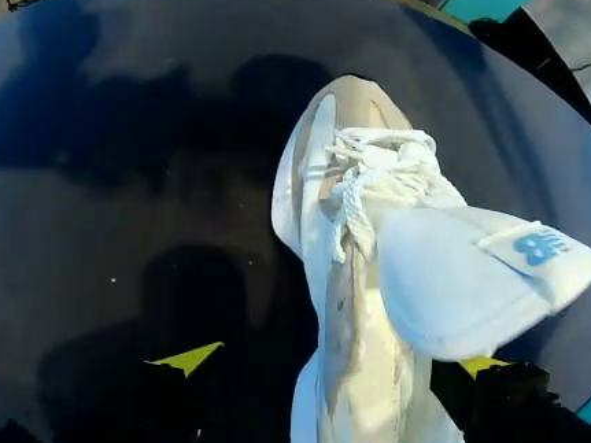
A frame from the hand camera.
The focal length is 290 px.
farthest of the spot at pixel (136, 85) and the spot at pixel (455, 22):
the spot at pixel (455, 22)
camera range to the spot at pixel (139, 93):
20.6 centimetres
3D dist the spot at pixel (519, 188) to the spot at pixel (239, 305):
33.4 centimetres
Distance (the spot at pixel (451, 384), the spot at pixel (136, 85)):
29.2 centimetres
the spot at pixel (519, 188) observed depth:
27.4 centimetres
